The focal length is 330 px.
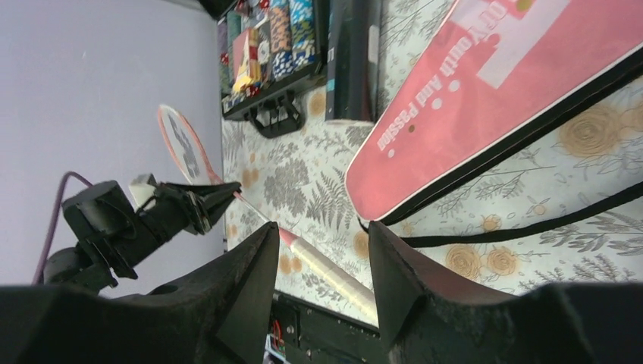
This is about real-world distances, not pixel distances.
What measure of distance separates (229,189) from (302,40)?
257 millimetres

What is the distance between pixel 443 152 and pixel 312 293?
34.8cm

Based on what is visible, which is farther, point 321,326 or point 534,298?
point 321,326

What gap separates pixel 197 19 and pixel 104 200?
0.698m

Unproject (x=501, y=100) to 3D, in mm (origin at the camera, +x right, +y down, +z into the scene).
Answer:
(161, -77, 295)

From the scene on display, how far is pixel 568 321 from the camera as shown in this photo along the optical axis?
0.104 ft

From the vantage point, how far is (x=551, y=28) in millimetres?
264

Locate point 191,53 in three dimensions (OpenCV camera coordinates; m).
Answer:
(-0.360, -0.358, 0.882)

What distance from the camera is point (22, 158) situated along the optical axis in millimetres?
656

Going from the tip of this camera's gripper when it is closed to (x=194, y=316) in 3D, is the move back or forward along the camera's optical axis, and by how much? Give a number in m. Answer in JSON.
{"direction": "back", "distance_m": 0.094}

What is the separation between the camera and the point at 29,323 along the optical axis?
32 millimetres

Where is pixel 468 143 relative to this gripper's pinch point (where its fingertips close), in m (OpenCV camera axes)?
(0.143, -0.060, 0.172)

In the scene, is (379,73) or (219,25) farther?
(219,25)

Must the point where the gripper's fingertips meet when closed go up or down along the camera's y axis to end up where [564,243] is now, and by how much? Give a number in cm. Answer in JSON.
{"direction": "down", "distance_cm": 3.3}

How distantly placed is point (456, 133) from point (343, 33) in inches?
7.33

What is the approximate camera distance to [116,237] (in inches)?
16.44

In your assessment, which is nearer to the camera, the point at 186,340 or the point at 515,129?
the point at 186,340

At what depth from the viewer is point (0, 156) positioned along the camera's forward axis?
0.636 metres

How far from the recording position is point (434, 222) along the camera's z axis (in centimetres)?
38.4

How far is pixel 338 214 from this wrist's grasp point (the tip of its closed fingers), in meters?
0.362

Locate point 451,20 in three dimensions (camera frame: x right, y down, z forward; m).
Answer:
(0.130, -0.170, 0.333)

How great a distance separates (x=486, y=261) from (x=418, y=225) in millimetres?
87

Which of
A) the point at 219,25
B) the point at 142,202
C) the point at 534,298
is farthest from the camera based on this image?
the point at 219,25

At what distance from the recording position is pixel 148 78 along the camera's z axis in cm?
81.2

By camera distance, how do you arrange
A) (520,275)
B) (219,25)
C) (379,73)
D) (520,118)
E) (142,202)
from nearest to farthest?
(520,118)
(520,275)
(379,73)
(142,202)
(219,25)

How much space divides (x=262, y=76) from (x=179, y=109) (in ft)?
1.329

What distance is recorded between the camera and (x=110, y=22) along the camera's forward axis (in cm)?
75.9
